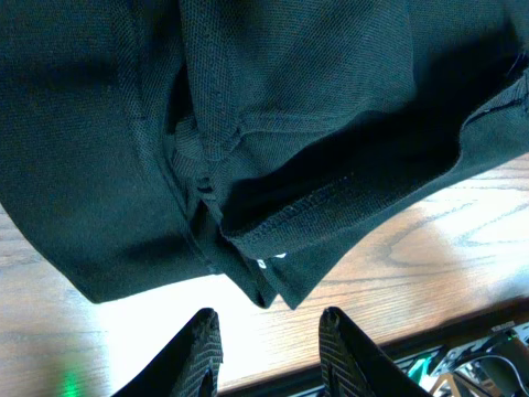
Is the fabric @ [205, 136] within a radius of 10 centimeters around the gripper fingertips? Return JSON. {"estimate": true}
